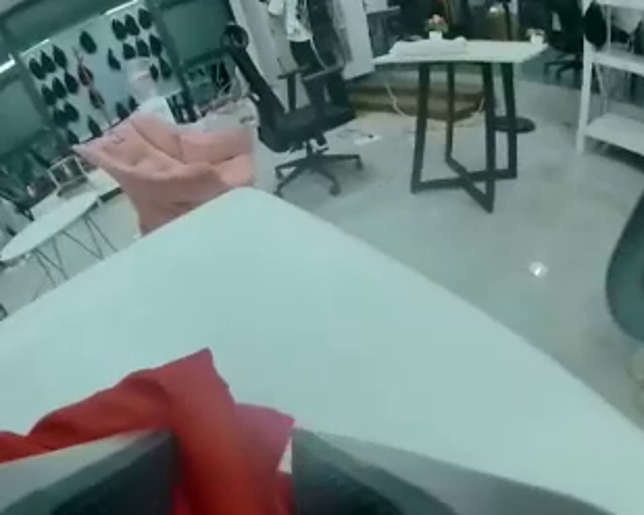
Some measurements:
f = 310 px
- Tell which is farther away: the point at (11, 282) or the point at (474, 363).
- The point at (11, 282).
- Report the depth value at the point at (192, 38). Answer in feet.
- 10.8ft.
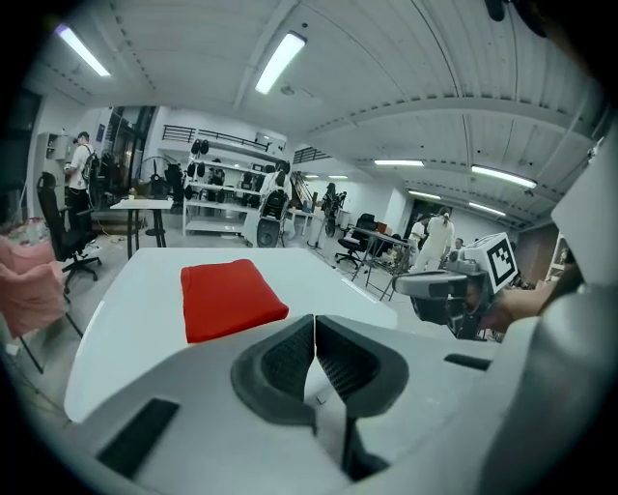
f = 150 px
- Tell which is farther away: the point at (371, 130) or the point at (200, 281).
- The point at (371, 130).
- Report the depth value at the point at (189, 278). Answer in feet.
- 0.9ft.
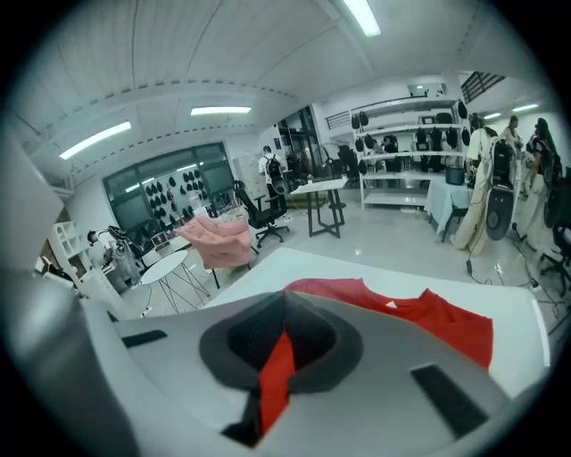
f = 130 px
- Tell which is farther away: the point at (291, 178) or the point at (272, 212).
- The point at (291, 178).
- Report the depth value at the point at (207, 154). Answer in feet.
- 11.5ft.
